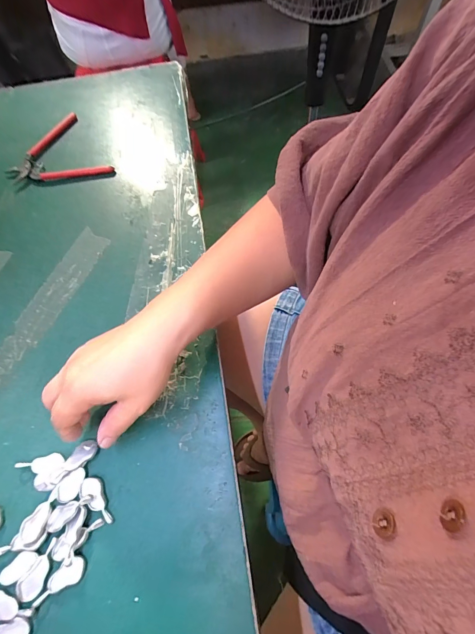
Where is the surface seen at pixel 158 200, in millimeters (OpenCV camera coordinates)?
(-102, -152, 423)

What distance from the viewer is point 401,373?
161 mm

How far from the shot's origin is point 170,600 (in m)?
0.245

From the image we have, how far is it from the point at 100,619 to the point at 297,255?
32.7cm

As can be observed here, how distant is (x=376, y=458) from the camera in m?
0.171

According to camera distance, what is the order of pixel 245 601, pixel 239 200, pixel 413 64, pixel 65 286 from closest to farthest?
pixel 413 64 < pixel 245 601 < pixel 65 286 < pixel 239 200

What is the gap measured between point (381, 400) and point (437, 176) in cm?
12.0

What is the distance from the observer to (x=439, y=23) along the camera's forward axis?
165 mm

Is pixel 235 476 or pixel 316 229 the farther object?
pixel 235 476

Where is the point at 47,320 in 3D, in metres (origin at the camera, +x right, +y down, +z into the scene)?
(-0.207, 0.004, 0.358)

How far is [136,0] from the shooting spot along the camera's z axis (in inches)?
32.89

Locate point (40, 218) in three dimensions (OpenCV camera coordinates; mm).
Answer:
(-253, -126, 421)

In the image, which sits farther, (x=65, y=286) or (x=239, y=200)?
(x=239, y=200)

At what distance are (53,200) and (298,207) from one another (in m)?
0.339

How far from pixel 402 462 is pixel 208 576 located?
0.605 ft

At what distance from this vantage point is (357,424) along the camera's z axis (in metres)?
0.177

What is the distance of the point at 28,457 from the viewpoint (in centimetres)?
29.9

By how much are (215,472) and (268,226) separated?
0.226 meters

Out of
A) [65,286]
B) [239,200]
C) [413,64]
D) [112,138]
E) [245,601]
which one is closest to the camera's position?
[413,64]

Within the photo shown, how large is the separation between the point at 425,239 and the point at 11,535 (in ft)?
1.228

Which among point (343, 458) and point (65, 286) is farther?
point (65, 286)

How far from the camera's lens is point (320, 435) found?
0.206 metres

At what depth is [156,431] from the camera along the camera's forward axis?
0.978 ft
